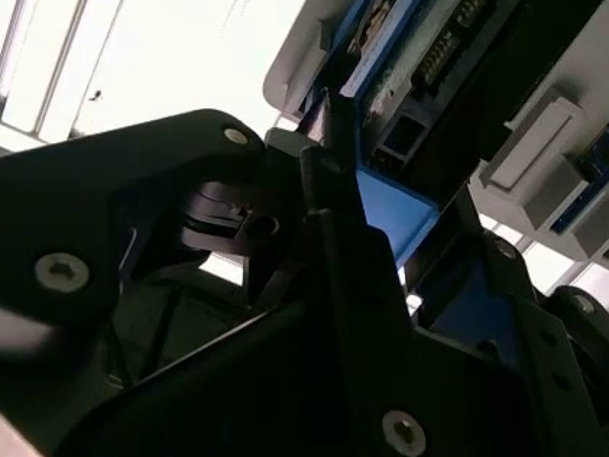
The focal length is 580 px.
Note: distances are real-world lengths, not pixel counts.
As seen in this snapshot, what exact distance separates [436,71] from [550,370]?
64mm

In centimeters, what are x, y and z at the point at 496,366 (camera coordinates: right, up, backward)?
(3.0, -2.2, -9.0)

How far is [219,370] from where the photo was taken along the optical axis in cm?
7.2

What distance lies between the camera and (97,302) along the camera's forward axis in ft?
0.22

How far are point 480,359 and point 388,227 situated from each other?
4.0 centimetres

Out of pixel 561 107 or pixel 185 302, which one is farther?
pixel 185 302

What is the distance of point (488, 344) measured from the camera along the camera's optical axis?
10.1 cm

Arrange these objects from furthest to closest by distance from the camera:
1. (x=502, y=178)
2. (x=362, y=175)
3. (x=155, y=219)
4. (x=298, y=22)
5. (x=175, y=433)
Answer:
1. (x=502, y=178)
2. (x=298, y=22)
3. (x=362, y=175)
4. (x=155, y=219)
5. (x=175, y=433)

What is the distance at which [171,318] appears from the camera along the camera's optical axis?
1362 mm

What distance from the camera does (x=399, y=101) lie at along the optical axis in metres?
0.12

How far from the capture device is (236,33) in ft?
0.86

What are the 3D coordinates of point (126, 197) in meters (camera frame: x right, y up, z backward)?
(-0.026, 0.005, -0.087)

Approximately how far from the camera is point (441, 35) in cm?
11.7

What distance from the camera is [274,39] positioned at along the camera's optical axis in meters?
0.26

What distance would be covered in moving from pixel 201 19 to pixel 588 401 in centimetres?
23.0

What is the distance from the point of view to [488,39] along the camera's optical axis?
0.11m

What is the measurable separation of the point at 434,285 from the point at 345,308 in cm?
5.1

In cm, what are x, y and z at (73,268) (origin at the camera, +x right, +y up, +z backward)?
(-2.7, -0.5, -7.0)

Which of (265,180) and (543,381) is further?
(265,180)

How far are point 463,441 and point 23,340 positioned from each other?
2.13 inches

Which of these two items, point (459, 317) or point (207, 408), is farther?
point (459, 317)

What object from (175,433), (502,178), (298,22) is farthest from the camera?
(502,178)

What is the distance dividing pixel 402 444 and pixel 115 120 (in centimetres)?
26.0
